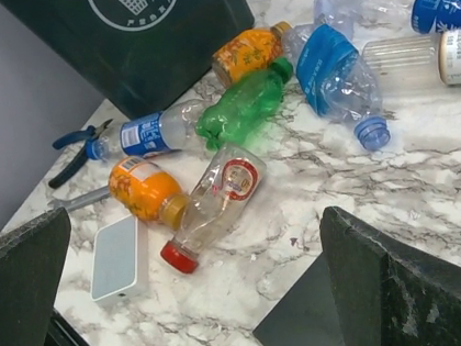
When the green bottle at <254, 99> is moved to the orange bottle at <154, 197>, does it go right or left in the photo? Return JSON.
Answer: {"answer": "left"}
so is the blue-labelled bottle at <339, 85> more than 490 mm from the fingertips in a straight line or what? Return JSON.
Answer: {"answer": false}
